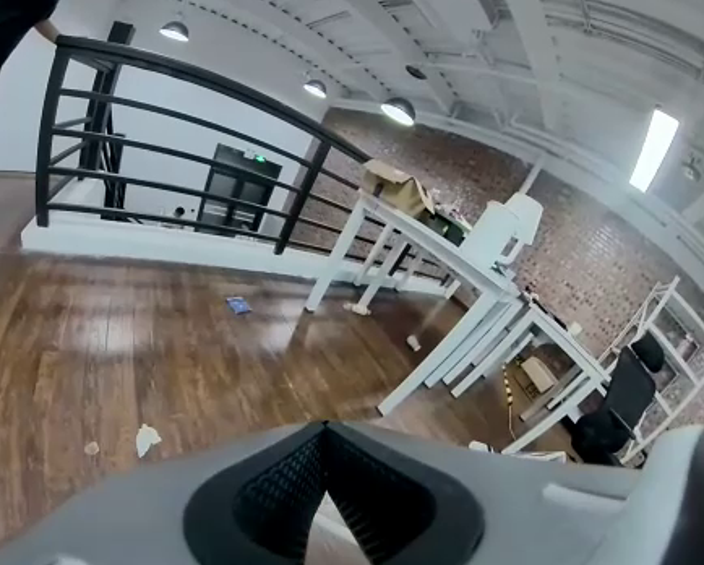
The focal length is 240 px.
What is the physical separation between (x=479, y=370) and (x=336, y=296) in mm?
1119

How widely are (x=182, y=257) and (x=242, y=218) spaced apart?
5913 mm

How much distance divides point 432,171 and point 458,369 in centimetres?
380.0

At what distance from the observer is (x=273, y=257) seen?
1.624 metres

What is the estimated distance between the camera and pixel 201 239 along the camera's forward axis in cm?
133.1

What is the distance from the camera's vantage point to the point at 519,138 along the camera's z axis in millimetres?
3121

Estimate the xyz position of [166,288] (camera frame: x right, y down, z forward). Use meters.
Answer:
(-0.884, 0.012, 0.977)

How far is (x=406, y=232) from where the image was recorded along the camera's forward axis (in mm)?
1057

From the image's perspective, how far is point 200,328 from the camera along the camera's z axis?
0.907 metres

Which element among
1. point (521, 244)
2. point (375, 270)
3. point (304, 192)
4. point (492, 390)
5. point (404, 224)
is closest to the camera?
point (521, 244)

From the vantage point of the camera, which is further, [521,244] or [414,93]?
[414,93]

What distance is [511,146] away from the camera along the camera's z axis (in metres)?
3.302

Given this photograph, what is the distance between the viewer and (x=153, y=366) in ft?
2.124

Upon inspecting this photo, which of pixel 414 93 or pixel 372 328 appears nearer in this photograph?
pixel 372 328

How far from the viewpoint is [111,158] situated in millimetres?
2067

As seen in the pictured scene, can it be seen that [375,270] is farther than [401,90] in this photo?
No

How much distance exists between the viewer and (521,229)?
3.045ft

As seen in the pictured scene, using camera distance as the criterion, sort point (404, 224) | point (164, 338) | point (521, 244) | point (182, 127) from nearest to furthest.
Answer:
point (164, 338) → point (521, 244) → point (404, 224) → point (182, 127)

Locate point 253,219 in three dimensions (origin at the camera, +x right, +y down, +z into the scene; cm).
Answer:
(-274.1, -182.1, 654.5)

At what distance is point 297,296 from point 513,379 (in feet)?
8.202

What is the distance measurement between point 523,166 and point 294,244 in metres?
3.688

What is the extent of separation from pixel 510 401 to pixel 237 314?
7.666 ft

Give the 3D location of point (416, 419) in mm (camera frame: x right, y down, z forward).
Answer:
(342, 689, 1132)
